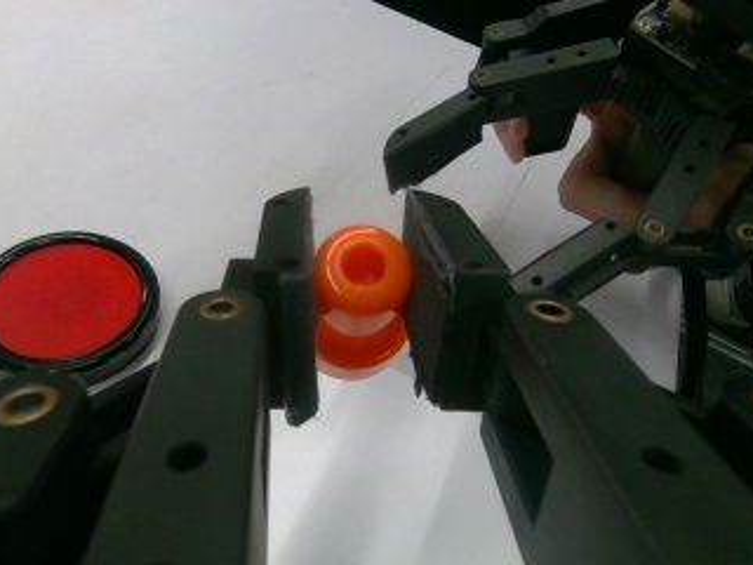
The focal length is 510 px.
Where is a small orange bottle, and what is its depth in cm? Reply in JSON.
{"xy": [361, 257], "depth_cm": 10.4}
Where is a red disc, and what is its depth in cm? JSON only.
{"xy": [64, 297], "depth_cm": 19.5}
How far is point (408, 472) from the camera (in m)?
0.192
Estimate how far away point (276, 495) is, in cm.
17.6
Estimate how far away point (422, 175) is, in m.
0.188
